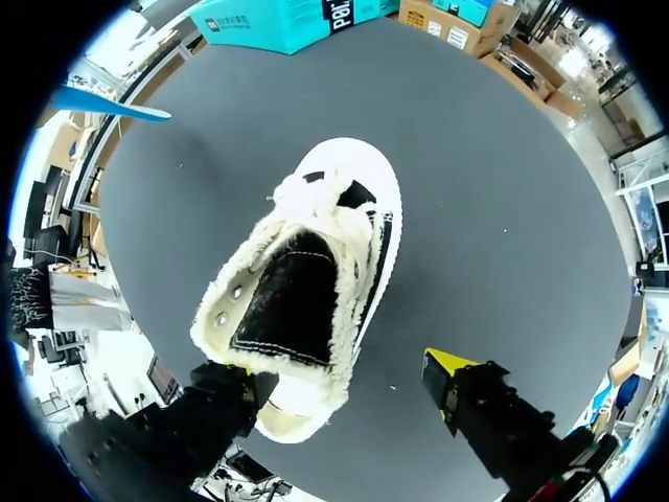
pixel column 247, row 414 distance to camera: 6.6 centimeters
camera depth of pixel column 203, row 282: 20.0 centimeters
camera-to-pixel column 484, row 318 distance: 18.3 centimeters
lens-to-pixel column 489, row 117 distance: 18.9 centimeters
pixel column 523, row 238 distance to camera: 18.2 centimeters
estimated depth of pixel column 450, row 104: 19.2 centimeters
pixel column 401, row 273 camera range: 18.9 centimeters
